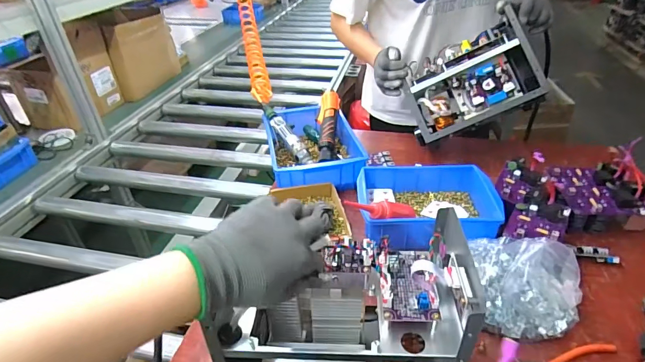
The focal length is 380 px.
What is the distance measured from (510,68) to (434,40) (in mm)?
214

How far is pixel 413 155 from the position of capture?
3.366ft

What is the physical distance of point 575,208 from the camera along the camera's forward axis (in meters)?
0.700

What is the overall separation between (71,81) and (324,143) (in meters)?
0.752

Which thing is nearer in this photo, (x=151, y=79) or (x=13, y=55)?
(x=151, y=79)

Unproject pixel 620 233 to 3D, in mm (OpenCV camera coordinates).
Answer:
(547, 97, 705)

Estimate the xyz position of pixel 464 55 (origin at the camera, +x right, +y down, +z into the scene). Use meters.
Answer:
(0.324, -0.288, 0.880)

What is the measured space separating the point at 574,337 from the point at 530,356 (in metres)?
0.085

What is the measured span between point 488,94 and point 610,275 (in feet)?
1.386

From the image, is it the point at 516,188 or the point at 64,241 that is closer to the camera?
the point at 516,188

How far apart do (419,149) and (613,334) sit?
1.877 ft

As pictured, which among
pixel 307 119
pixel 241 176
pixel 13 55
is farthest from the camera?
pixel 13 55

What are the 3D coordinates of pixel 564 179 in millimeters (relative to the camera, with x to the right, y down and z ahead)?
(495, -3, 786)

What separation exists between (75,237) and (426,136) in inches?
57.50

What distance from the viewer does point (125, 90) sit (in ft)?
4.820

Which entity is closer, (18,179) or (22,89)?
(18,179)

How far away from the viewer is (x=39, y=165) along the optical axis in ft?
3.637

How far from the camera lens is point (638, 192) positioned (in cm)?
69.6

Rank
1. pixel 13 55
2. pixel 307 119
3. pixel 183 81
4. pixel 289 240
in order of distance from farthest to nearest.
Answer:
pixel 13 55, pixel 183 81, pixel 307 119, pixel 289 240

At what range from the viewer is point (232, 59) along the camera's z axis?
1.981m

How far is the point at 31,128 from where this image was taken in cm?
133.5

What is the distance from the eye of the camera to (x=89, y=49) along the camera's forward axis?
4.197ft

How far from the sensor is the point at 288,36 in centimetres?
248.3
